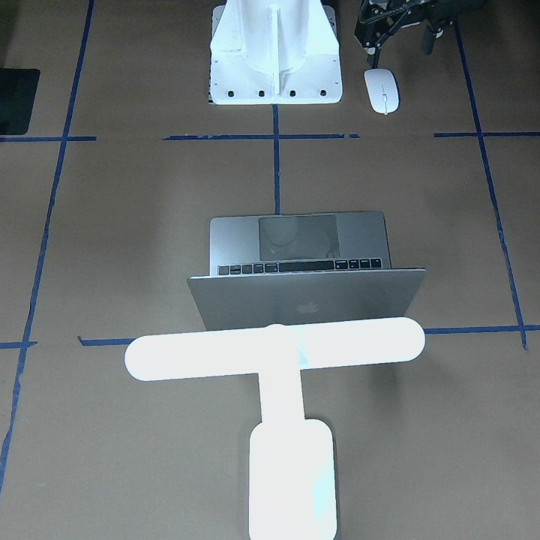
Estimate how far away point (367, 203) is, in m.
0.943
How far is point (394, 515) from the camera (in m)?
0.735
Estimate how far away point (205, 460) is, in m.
0.755
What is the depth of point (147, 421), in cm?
77.5
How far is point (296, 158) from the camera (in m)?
0.981
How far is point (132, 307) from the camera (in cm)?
84.7
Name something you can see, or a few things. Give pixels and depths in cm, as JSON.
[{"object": "grey laptop", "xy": [274, 268], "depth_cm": 87.2}, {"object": "white computer mouse", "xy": [382, 85], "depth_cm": 102.7}, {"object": "blue tape line", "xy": [277, 169], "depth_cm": 96.5}, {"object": "white desk lamp", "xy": [292, 482], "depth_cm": 42.7}]
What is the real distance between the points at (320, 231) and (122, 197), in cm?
36.1
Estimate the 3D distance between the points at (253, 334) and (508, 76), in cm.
90.0
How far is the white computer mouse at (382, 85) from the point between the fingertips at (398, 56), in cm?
26.1
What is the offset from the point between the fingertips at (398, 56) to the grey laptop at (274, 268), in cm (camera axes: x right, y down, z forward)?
-19.3, 31.5, 10.0
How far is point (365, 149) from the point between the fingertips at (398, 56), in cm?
24.7
